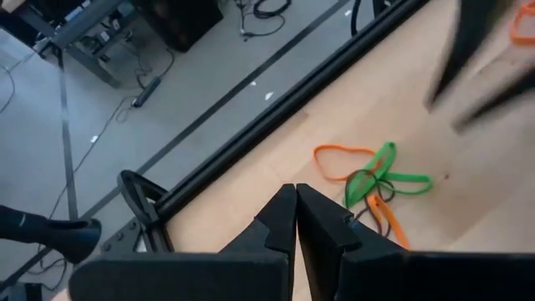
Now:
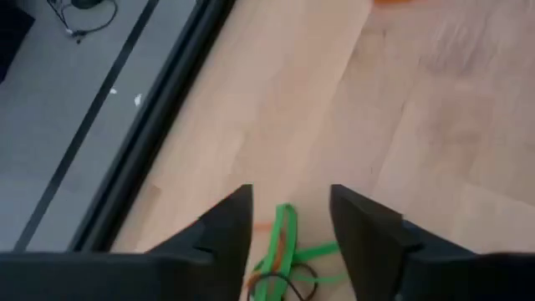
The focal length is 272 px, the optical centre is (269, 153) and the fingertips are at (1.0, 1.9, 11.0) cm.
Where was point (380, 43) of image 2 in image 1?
[506, 69]
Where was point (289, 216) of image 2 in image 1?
[391, 150]
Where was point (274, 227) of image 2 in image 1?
[377, 153]
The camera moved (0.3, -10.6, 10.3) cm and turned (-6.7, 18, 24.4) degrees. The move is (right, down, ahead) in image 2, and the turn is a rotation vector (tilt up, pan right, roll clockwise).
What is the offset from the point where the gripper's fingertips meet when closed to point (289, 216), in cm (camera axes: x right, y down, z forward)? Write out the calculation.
In image 1: (391, 150)
Lens distortion: small
With the camera's turn undone = (391, 150) rotated by (6.7, -18, -24.4) degrees = (284, 90)
Shift in y = 90 - 216 = -126 px
Pixels from centre = 90 - 153 = -63 px
Depth = (focal length · move down - pixels from centre · move ahead) / shift = (272 · (-10.6) - (-63) · 10.3) / (-126) = (-2883.2 - (-648.9)) / (-126) = -2234.3 / (-126) = 17.7 cm
Right of the camera = (x - centre x) · depth / focal length = (289 - 269) · 17.7 / 272 = 1.3 cm
Down from the camera = (y - centre y) · depth / focal length = (216 - 153) · 17.7 / 272 = 4.1 cm
From the fingertips = (right, down, depth) - fingertips = (1.3, 4.1, 17.7) - (1.0, 1.9, 11.0) = (0.3, 2.2, 6.7) cm
If I closed now, would that point be between the fingertips? no
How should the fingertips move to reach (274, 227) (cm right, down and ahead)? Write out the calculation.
In image 1: (377, 153)
Lens distortion: small
With the camera's turn undone = (377, 153) rotated by (6.7, -18, -24.4) degrees = (274, 98)
Shift in y = 98 - 227 = -129 px
Pixels from centre = 98 - 153 = -55 px
Depth = (focal length · move down - pixels from centre · move ahead) / shift = (272 · (-10.6) - (-55) · 10.3) / (-129) = (-2883.2 - (-566.5)) / (-129) = -2316.7 / (-129) = 18.0 cm
Right of the camera = (x - centre x) · depth / focal length = (274 - 269) · 18.0 / 272 = 0.3 cm
Down from the camera = (y - centre y) · depth / focal length = (227 - 153) · 18.0 / 272 = 4.9 cm
From the fingertips = (right, down, depth) - fingertips = (0.3, 4.9, 18.0) - (1.0, 1.9, 11.0) = (-0.7, 3.0, 7.0) cm
If I closed now, would that point be between the fingertips? no
